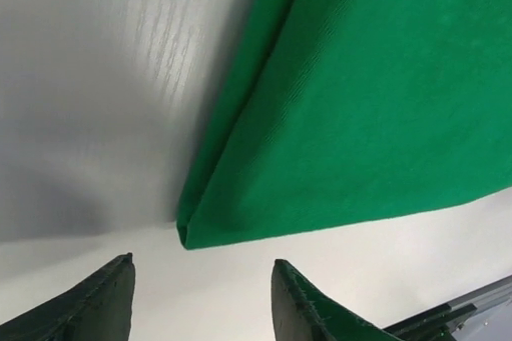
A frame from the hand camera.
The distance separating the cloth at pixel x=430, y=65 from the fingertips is 0.110 m.
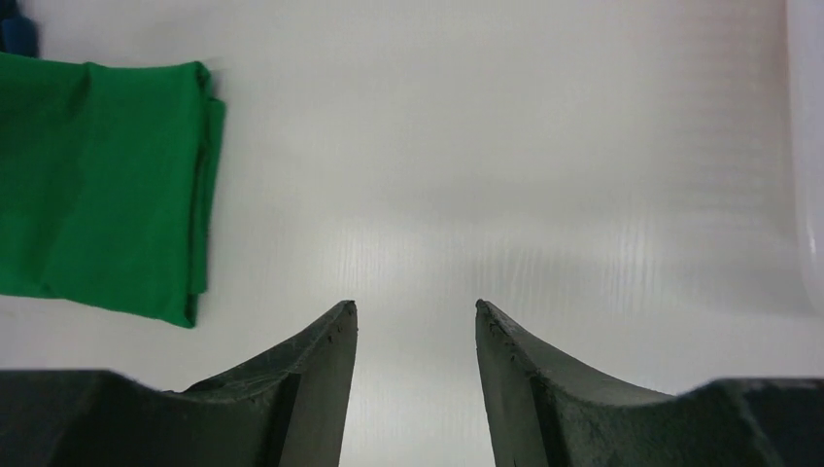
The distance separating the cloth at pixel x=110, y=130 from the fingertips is 0.376 m.
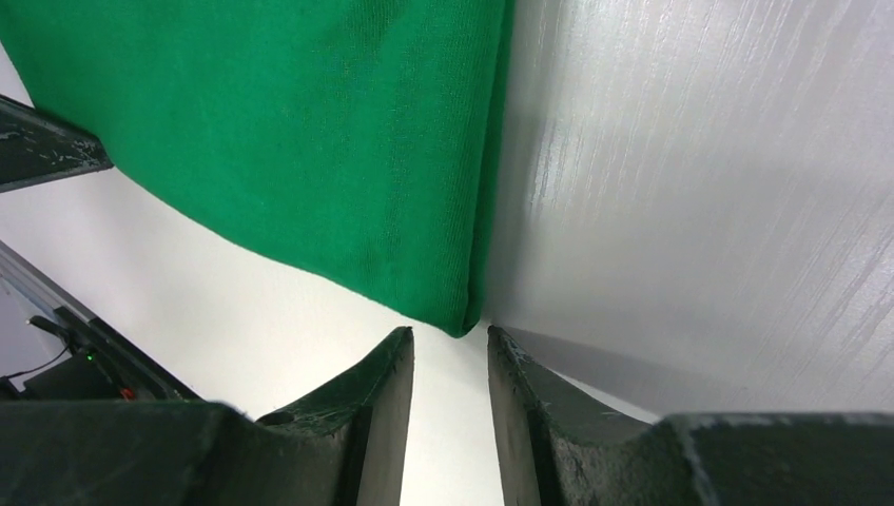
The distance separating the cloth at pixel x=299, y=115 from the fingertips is 0.083 m.
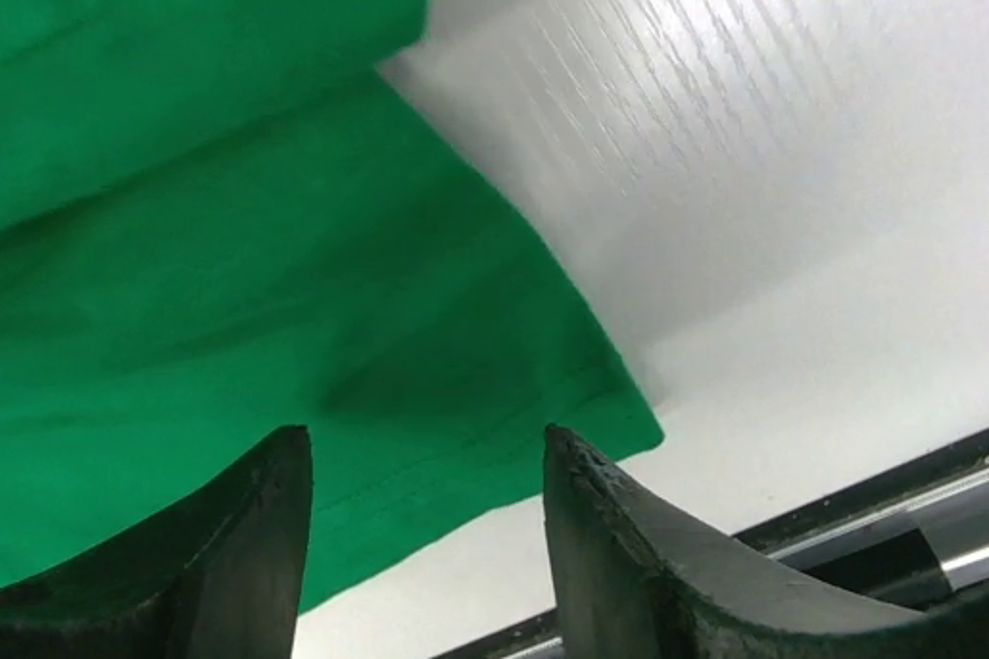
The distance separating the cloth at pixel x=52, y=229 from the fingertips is 0.073 m.
